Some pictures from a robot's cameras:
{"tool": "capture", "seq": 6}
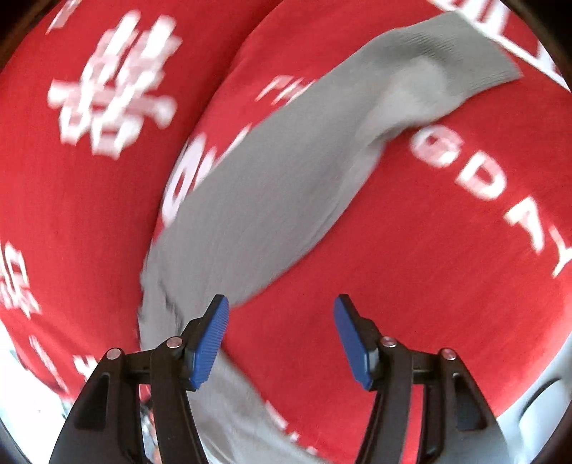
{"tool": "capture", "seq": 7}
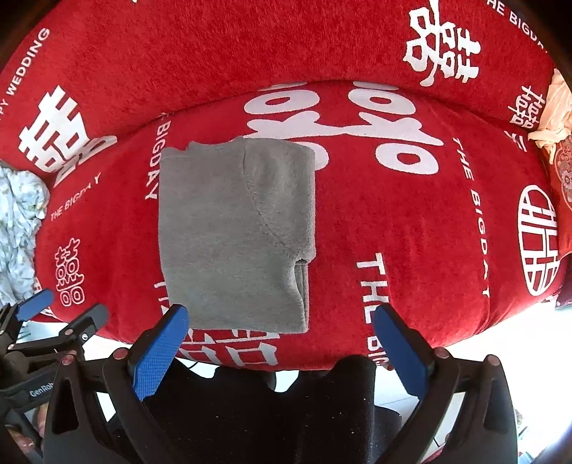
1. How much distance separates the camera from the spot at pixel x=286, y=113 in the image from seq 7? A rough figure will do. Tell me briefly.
0.34 m from the camera.
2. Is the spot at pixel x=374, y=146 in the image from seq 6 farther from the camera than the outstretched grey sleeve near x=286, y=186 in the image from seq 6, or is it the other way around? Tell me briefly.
Looks like the outstretched grey sleeve near x=286, y=186 in the image from seq 6.
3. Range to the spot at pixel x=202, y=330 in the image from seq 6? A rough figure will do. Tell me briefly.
It's roughly 0.08 m from the lens.
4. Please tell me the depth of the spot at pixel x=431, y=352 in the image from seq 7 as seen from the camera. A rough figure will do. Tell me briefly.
That's 0.06 m.
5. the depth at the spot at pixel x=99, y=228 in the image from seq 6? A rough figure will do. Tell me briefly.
Estimated at 0.25 m.
